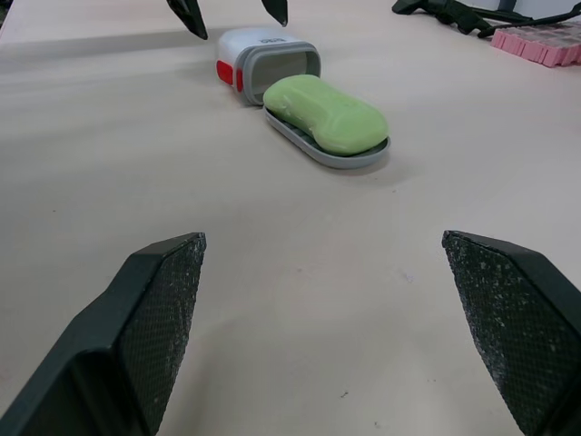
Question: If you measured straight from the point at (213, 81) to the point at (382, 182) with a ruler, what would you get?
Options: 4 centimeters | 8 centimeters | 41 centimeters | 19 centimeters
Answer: 19 centimeters

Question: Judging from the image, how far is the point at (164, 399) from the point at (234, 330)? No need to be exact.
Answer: 5 centimeters.

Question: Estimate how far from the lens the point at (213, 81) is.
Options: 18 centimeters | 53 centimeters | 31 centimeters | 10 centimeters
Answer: 31 centimeters

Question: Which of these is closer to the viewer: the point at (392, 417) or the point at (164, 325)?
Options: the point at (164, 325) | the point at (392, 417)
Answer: the point at (164, 325)

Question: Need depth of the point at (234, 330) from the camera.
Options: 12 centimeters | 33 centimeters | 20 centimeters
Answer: 12 centimeters

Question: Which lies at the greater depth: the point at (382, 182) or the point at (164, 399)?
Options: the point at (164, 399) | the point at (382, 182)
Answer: the point at (382, 182)

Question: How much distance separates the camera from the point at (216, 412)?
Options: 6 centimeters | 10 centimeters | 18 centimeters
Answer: 10 centimeters

